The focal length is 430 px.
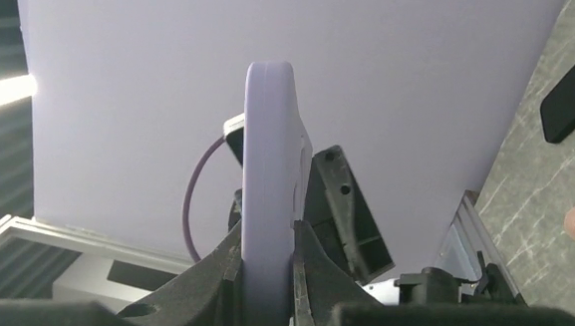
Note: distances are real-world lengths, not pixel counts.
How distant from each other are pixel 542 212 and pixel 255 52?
0.506 m

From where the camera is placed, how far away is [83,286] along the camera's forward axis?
344.7 cm

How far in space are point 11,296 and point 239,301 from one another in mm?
3591

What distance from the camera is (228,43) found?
2.473 ft

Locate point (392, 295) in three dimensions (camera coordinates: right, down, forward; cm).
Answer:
(14.1, 17.9, 57.7)

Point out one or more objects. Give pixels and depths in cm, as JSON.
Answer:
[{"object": "lilac phone case", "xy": [270, 163], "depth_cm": 11.3}]

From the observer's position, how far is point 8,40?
257.7 centimetres

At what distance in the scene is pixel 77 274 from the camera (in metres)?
3.531

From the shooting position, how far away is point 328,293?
8.2 centimetres

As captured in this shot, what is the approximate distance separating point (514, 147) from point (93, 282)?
3.565 metres

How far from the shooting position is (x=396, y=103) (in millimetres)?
760

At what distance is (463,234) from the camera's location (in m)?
0.779

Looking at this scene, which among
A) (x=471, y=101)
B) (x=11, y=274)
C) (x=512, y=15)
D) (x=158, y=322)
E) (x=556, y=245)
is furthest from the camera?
(x=11, y=274)

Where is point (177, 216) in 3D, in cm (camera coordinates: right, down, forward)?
(-23.1, 11.4, 91.2)

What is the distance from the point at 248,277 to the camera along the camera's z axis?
10.7 centimetres

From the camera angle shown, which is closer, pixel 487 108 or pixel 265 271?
pixel 265 271

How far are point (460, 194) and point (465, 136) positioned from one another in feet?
0.393

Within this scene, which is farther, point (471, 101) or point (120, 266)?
point (120, 266)
